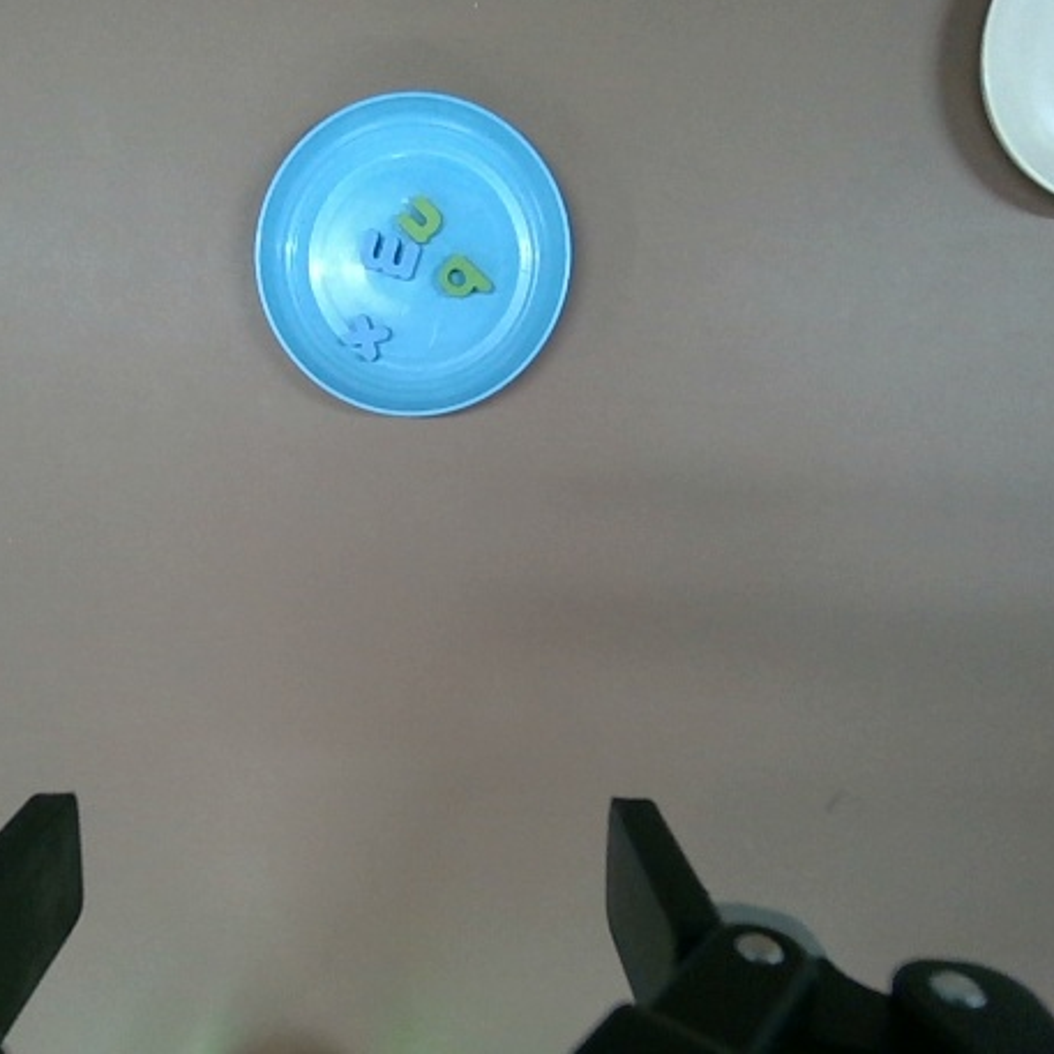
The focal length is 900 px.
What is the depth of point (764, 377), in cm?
59.6
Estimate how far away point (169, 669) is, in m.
0.641
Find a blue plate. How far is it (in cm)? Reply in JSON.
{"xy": [416, 234], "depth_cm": 57.6}
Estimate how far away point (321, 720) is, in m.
0.645
